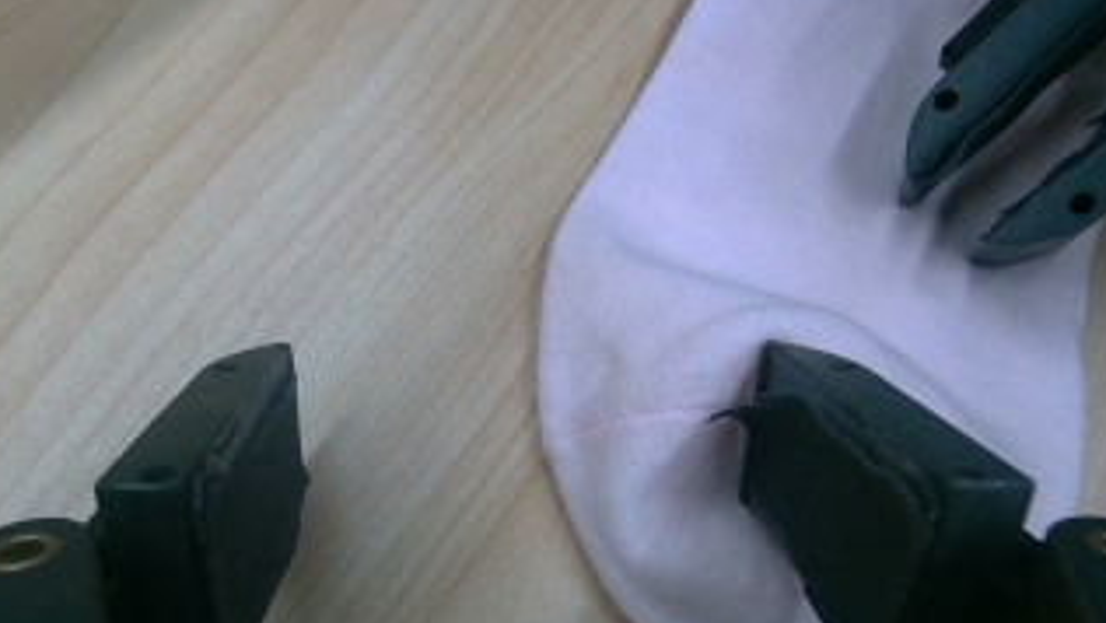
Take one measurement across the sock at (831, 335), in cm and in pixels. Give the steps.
True size ~ 7.9 cm
Opposite edges: (543, 295), (1081, 370)
Size in the image = sqrt((1081 - 543)**2 + (370 - 295)**2) = 543 px
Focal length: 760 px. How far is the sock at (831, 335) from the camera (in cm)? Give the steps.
Depth = focal length * true size / size in the image = 760 * 7.9 / 543 = 11.1 cm
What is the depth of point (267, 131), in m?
0.132
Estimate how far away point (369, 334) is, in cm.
11.7
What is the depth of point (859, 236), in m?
0.117
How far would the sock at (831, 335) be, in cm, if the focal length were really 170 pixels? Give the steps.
Depth = focal length * true size / size in the image = 170 * 7.9 / 543 = 2.5 cm
